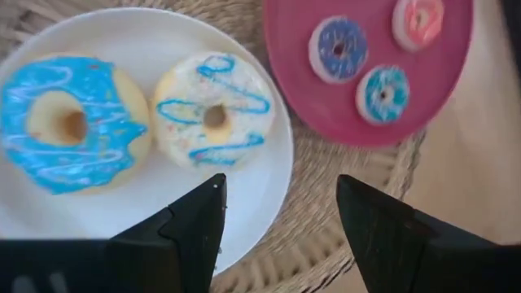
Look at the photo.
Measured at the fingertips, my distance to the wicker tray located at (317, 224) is 16 cm.
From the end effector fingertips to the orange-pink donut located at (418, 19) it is 21 cm.
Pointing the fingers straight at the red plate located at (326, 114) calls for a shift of 4 cm right and 0 cm up.
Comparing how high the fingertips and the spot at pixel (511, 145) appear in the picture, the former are lower.
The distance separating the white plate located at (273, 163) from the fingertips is 10 cm.
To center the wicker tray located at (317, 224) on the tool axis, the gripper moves 4 cm right and 10 cm down.
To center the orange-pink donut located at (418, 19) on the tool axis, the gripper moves 12 cm right and 8 cm up.
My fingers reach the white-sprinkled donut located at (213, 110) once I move 4 cm left, 2 cm up and 7 cm forward.
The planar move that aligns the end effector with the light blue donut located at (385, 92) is 9 cm right and 2 cm up.
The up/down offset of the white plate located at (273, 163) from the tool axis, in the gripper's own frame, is 3 cm down.
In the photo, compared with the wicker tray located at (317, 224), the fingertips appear higher.
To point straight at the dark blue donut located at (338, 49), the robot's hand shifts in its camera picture up.
